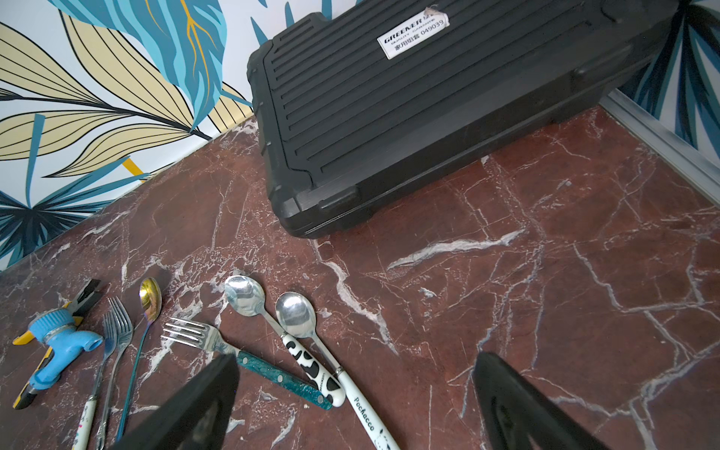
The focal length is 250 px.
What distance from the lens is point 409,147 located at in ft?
0.720

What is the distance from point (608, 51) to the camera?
19.2 cm

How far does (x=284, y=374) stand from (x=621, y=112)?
1.331ft

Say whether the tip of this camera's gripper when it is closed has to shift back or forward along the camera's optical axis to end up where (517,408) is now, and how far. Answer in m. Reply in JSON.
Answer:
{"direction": "back", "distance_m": 0.024}

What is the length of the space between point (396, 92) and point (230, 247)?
0.275 metres

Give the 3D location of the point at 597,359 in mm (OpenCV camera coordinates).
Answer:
(179, 95, 186)

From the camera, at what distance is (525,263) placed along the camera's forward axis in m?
0.223

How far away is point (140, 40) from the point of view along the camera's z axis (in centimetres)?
34.3

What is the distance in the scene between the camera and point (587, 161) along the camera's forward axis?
0.235 meters

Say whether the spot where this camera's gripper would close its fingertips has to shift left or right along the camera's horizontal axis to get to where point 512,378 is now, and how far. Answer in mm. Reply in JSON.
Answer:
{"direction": "right", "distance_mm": 47}

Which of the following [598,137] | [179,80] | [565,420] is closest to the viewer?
[565,420]

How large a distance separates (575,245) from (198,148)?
540 mm

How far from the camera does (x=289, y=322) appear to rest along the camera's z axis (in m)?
0.263

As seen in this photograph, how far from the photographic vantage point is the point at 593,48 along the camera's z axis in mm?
194

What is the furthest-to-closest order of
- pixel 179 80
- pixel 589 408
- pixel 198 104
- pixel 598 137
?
pixel 198 104, pixel 179 80, pixel 598 137, pixel 589 408

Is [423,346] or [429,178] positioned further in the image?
[429,178]

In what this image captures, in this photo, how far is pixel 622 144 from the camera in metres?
0.230

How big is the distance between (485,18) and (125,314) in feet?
1.832

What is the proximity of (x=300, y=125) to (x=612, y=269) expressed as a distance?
0.301 metres

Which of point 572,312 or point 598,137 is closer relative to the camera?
point 572,312

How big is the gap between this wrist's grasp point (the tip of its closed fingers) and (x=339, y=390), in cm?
15.4

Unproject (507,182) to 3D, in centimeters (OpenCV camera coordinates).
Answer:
(15.3, -3.6, 25.3)

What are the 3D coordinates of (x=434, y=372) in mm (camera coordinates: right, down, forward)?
(69, 121, 216)

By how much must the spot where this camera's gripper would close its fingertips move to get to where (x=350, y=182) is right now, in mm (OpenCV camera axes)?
(-4, -83, 132)

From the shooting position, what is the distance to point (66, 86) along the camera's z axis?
35.7 cm

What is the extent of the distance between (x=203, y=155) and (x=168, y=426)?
0.460 meters

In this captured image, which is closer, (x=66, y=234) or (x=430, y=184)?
(x=430, y=184)
